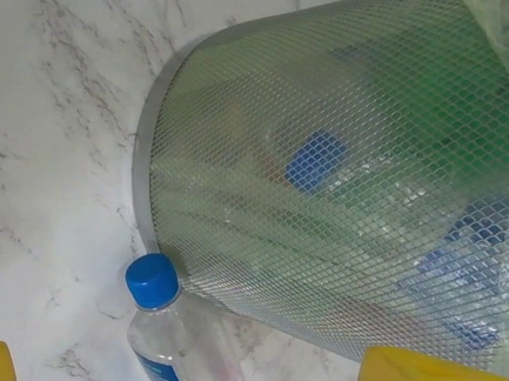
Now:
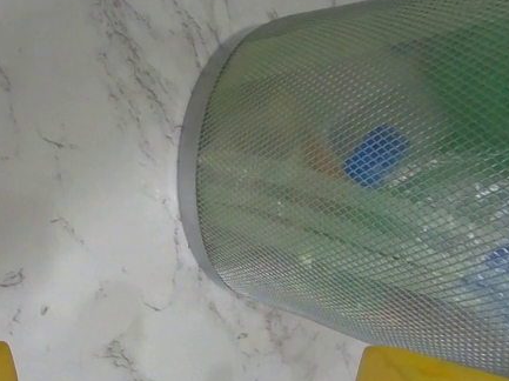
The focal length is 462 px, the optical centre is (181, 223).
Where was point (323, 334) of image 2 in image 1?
[299, 339]
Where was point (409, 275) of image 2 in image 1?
[348, 281]
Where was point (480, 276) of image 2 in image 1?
[412, 281]
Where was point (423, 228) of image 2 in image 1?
[358, 233]
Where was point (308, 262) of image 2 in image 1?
[256, 269]
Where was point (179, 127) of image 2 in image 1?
[132, 135]
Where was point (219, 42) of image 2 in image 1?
[173, 50]
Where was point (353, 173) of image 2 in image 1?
[292, 179]
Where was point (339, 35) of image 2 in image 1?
[282, 42]
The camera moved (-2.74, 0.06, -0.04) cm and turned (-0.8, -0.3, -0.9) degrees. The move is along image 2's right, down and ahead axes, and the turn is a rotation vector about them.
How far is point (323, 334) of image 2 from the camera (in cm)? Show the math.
Match in image 1: (299, 339)
Lens distortion: small
Without the rotation = (299, 339) rotated by (0.8, 0.3, 0.9) degrees = (299, 334)
Shift in x = 299 − 323 = -24 px
Pixels from centre = 299 − 181 = 118 px
Depth = (focal length × move right − pixels from centre × move ahead) ÷ shift = (462 × (-2.74) − 118 × (-0.04)) ÷ (-24) = (-1265.88 − (-4.72)) ÷ (-24) = -1261.16 ÷ (-24) = 52.5 cm
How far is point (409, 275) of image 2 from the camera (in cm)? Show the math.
Match in image 1: (348, 281)
Lens distortion: small
Without the rotation = (348, 281) rotated by (0.8, 0.3, 0.9) degrees = (350, 277)
Shift in x = 350 − 409 = -59 px
Pixels from centre = 350 − 181 = 169 px
Depth = (focal length × move right − pixels from centre × move ahead) ÷ shift = (462 × (-2.74) − 169 × (-0.04)) ÷ (-59) = (-1265.88 − (-6.76)) ÷ (-59) = -1259.12 ÷ (-59) = 21.3 cm
